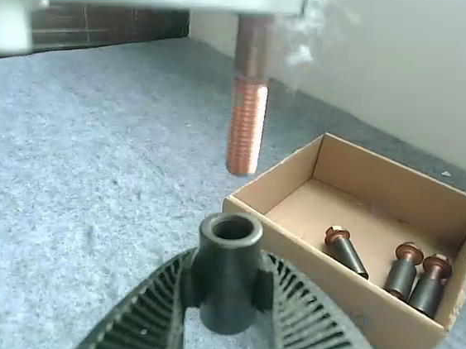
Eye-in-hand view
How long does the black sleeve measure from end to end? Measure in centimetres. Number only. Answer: 3.8
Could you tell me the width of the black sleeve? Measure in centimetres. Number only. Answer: 2.6
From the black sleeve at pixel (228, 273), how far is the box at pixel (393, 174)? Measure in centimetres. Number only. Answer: 26.0
